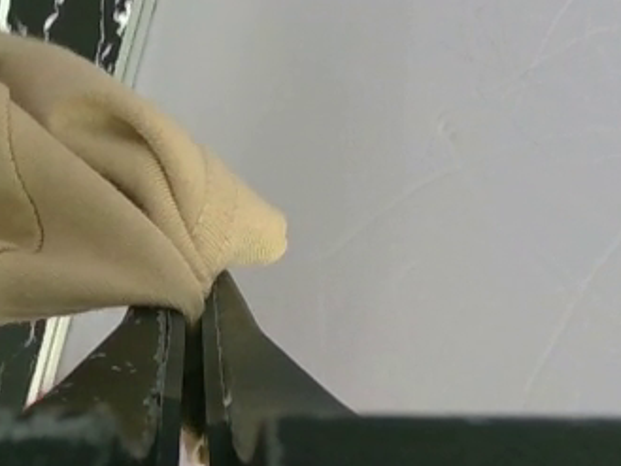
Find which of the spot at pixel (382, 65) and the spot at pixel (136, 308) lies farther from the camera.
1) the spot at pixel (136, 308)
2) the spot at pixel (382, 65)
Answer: 2
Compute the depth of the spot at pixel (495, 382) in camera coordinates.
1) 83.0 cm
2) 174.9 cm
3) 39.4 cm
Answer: 3
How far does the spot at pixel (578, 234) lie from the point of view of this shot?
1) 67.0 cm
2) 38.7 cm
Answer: 2
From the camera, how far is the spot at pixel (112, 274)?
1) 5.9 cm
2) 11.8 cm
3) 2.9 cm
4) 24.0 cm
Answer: 2
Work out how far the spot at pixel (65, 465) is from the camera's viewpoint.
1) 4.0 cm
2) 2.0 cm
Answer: 1
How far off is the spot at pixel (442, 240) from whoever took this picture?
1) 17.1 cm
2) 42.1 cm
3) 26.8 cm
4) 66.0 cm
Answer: 2
